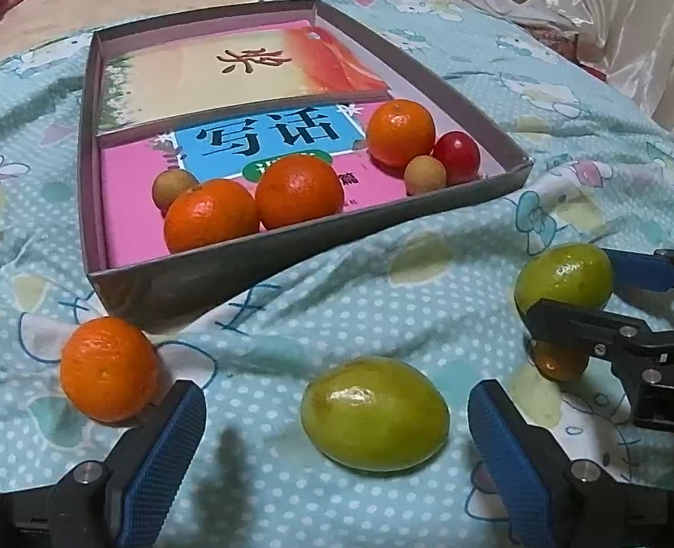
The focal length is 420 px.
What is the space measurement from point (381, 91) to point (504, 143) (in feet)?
0.344

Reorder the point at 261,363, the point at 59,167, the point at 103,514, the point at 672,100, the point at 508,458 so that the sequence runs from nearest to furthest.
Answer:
the point at 103,514
the point at 508,458
the point at 261,363
the point at 59,167
the point at 672,100

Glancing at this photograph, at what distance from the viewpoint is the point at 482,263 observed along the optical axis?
7.72 inches

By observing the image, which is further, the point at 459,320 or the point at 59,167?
the point at 59,167

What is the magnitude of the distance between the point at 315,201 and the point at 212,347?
2.82 inches

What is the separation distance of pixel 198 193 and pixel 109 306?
0.057 metres

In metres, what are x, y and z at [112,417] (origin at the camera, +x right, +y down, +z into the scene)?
(-0.079, 0.050, 0.126)

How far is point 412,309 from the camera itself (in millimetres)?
173

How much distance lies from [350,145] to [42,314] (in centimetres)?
19.2

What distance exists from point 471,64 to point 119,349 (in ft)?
1.237

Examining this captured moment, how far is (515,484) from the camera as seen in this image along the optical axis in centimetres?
8.0

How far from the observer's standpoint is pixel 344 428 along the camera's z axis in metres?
0.125

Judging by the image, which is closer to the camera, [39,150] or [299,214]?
[299,214]

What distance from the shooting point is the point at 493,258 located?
19.8cm

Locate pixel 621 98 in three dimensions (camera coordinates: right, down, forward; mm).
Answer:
(343, -212, 388)

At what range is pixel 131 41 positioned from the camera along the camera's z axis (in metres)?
0.304

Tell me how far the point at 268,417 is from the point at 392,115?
0.537ft

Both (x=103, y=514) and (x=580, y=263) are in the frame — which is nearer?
(x=103, y=514)

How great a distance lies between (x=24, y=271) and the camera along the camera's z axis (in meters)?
0.164

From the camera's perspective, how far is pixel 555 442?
8.2 centimetres

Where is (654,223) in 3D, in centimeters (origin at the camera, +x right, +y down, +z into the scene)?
(23.2, -3.7, 24.1)

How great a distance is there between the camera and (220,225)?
0.153 meters

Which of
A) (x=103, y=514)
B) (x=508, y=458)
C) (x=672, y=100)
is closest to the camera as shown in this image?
(x=103, y=514)
